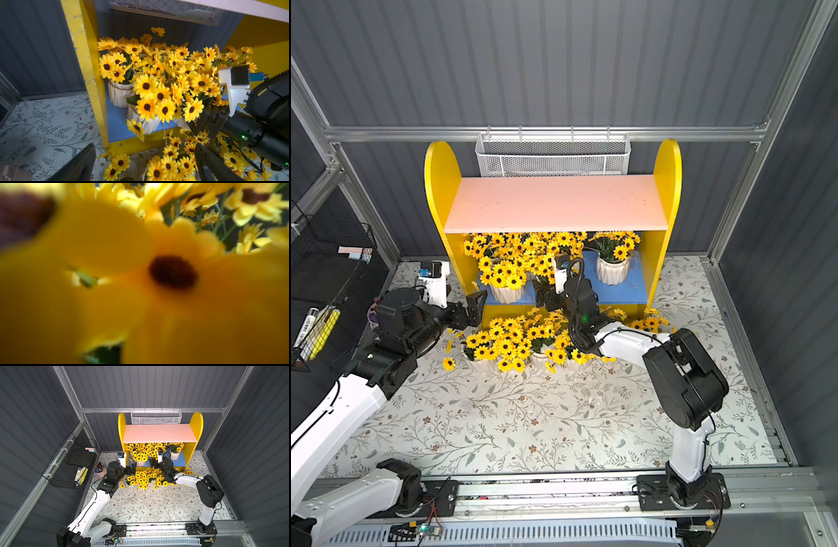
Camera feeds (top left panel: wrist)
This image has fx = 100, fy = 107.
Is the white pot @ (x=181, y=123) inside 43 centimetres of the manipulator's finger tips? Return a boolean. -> True
